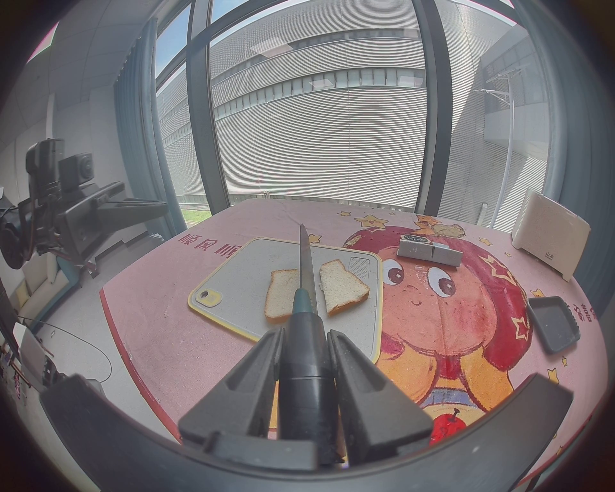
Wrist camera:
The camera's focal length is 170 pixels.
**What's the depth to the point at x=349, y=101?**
The point at x=349, y=101 sits about 25.6in away.

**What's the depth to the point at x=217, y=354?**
The point at x=217, y=354 sits about 5.7in away.

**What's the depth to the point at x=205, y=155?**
The point at x=205, y=155 sits about 41.0in away.

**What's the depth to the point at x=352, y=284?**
The point at x=352, y=284 sits about 8.0in away.

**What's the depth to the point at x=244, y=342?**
The point at x=244, y=342 sits about 6.2in away.

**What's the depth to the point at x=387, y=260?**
The point at x=387, y=260 sits about 10.5in away.

